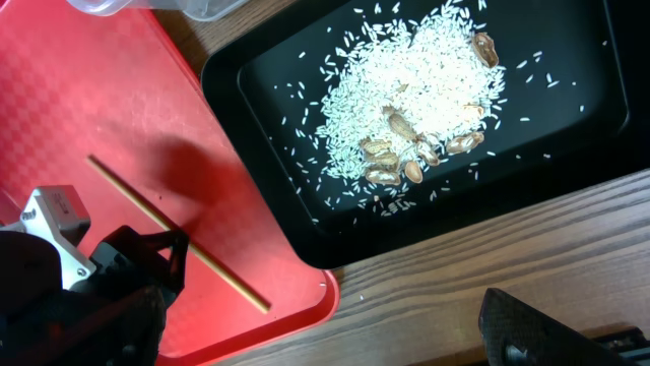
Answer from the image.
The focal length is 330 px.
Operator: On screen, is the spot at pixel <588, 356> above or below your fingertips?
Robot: Below.
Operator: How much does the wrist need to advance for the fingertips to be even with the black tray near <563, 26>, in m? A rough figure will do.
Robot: Approx. 0.17 m.
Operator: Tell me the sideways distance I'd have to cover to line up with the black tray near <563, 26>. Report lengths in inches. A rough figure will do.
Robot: 6 in right.
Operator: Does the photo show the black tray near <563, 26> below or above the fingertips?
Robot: Above.
